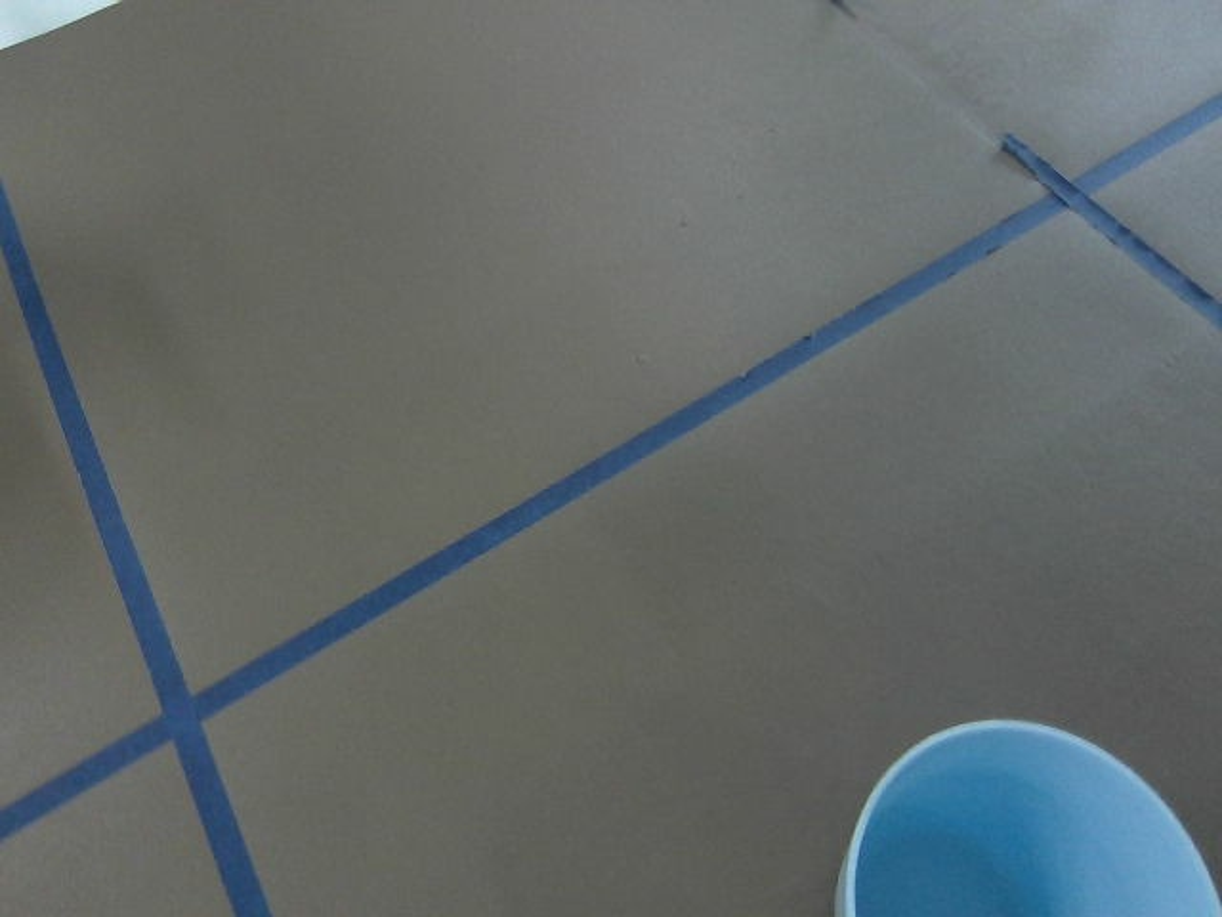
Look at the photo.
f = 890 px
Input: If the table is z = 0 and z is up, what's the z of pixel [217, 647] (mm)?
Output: ~0mm
